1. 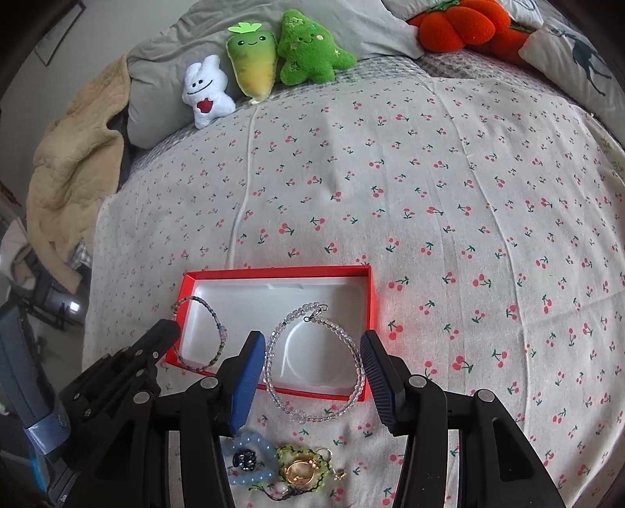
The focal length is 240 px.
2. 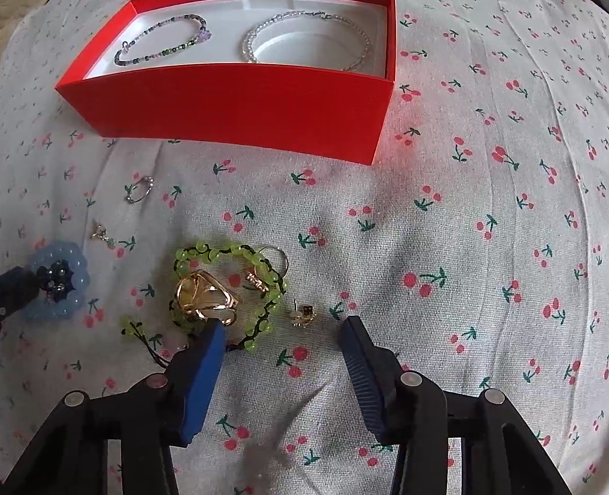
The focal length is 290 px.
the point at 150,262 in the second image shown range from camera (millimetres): 123
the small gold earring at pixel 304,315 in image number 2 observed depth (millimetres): 114
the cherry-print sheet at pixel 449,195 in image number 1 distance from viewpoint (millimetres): 213
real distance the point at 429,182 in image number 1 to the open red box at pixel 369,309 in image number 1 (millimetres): 169
